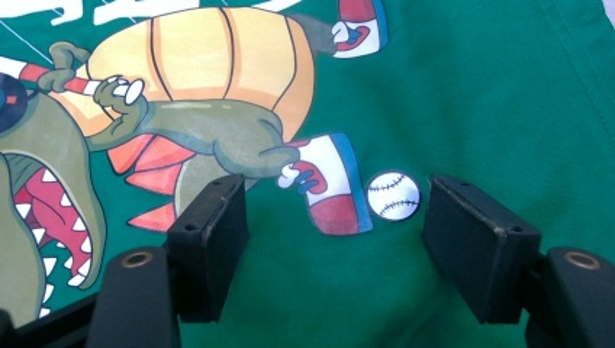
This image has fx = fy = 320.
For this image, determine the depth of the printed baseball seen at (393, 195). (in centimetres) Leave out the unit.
11.3
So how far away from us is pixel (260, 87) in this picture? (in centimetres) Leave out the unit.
12.4
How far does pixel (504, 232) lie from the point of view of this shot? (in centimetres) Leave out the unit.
6.5
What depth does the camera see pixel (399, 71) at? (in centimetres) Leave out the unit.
12.6
